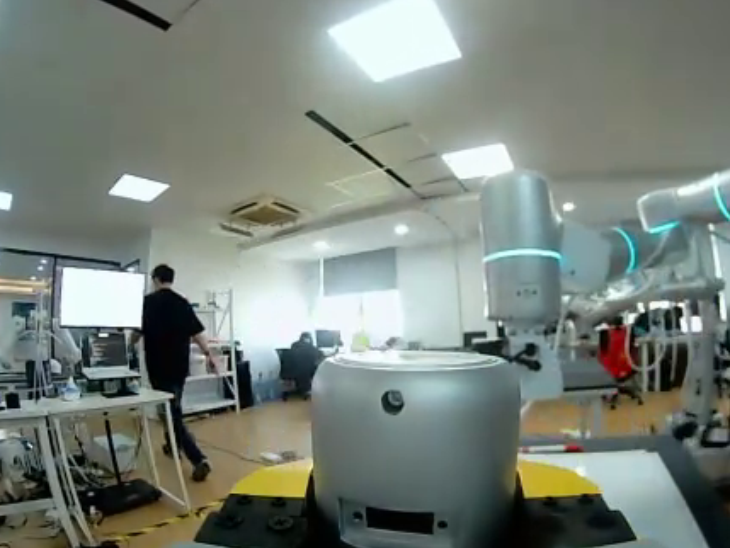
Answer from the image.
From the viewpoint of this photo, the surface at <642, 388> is 132.0 inches away.
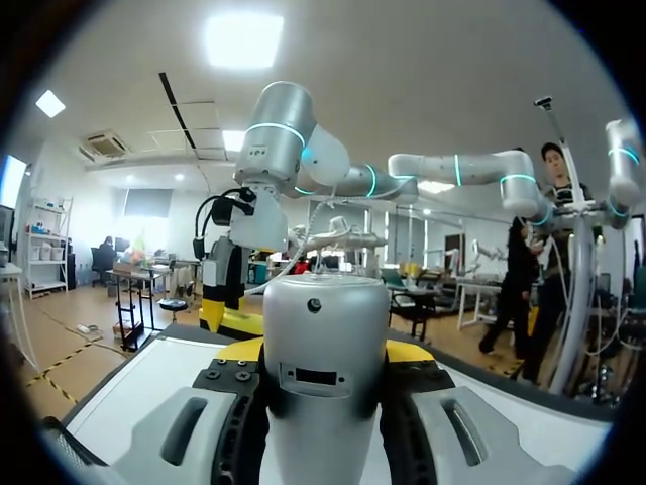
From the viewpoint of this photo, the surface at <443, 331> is 107.2 inches away.
